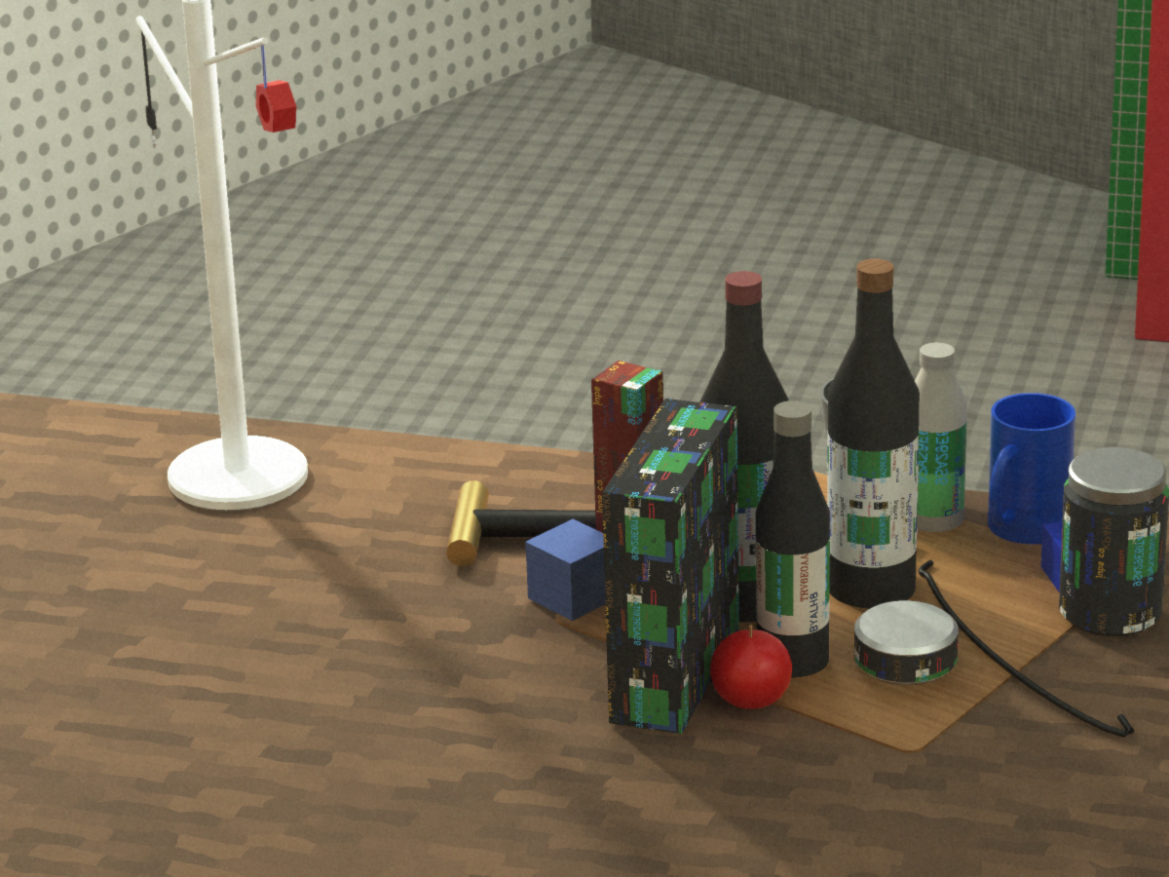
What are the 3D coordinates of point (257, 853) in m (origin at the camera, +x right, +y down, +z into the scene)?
(-0.248, 0.315, 2.489)

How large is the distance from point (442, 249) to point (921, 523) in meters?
2.921

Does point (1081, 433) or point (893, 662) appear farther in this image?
point (1081, 433)

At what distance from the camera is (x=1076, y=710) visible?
8.592ft

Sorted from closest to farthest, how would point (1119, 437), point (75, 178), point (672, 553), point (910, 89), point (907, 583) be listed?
point (672, 553)
point (907, 583)
point (1119, 437)
point (75, 178)
point (910, 89)

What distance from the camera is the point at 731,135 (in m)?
6.174

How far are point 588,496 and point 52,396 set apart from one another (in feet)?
8.019

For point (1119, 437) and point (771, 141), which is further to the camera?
point (771, 141)

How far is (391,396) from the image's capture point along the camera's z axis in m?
5.232

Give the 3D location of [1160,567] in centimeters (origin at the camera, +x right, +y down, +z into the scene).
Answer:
(47.7, 10.7, 271.6)

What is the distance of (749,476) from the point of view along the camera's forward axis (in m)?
2.706

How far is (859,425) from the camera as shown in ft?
8.881

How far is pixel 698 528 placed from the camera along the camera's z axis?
2591 millimetres

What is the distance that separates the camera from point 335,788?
2565mm

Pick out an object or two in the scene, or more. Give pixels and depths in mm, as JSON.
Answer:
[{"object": "block", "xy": [567, 569], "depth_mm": 2760}, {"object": "can", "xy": [906, 642], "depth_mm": 2664}]

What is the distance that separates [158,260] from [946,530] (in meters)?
3.054

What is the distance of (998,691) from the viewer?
266.4 centimetres

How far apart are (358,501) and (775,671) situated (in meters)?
0.532
